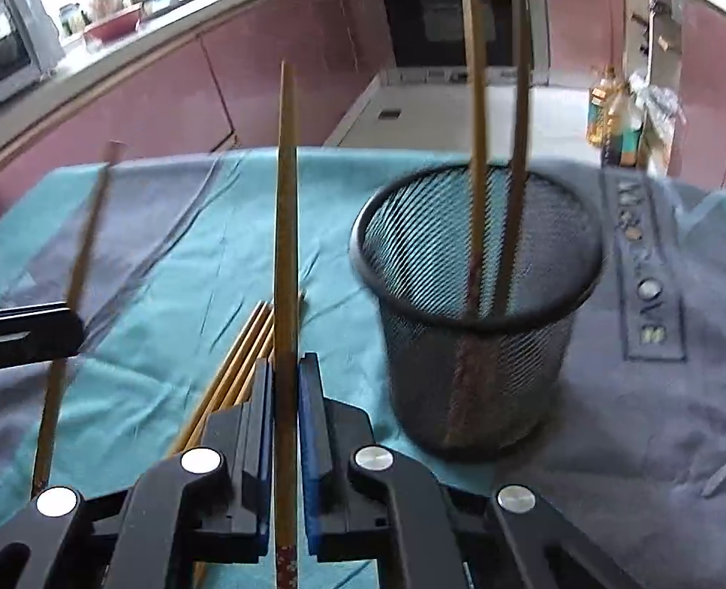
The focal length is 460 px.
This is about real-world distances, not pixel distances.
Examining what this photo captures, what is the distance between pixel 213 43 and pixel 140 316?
1.061m

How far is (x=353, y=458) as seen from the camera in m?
0.084

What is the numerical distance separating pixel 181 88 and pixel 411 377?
1.062 meters

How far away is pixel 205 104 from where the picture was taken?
1072mm

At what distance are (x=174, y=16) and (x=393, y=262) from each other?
112.7cm

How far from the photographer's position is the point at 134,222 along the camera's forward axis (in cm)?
37.3

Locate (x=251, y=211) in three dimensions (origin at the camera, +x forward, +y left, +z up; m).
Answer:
(0.352, 0.087, 0.065)

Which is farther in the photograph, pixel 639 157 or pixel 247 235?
pixel 639 157

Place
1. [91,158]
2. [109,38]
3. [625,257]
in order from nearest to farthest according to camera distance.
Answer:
[625,257]
[91,158]
[109,38]

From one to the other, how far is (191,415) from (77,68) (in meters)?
0.850

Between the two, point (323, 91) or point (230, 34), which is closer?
point (230, 34)

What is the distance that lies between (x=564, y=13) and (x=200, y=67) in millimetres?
1765

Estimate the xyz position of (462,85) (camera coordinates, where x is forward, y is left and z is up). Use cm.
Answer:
(222.1, -56.3, 108.1)

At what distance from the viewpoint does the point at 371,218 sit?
16.9 cm

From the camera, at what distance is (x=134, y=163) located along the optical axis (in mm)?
442

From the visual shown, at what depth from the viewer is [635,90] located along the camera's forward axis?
134.3cm

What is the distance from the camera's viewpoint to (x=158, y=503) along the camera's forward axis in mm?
65

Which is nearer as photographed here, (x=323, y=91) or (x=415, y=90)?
(x=323, y=91)

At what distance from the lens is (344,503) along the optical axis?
0.078m

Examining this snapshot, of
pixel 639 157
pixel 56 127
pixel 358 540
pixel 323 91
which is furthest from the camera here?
pixel 323 91

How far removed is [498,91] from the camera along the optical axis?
6.942ft

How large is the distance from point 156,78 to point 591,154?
157.6 centimetres

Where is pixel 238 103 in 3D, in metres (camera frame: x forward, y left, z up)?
(1.212, 0.348, 0.553)
